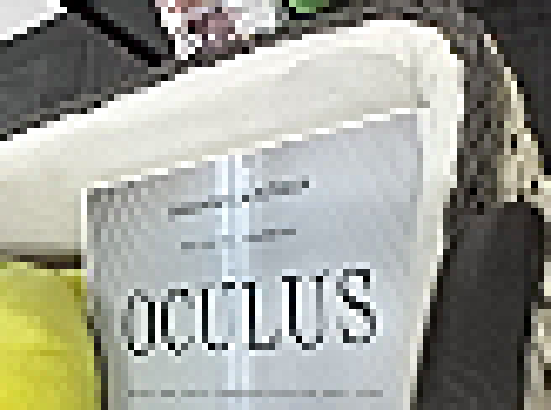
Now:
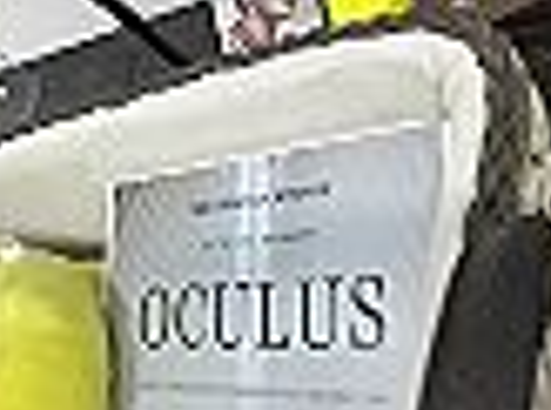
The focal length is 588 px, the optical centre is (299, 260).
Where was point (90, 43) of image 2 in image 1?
[37, 30]
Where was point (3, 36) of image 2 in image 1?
out of view
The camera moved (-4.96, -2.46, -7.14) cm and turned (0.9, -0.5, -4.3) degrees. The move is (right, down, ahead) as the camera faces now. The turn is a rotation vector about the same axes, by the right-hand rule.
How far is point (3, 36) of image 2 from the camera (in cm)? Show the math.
Same point in image 1: out of view, so can't triangulate
Depth ≈ 160.4 cm
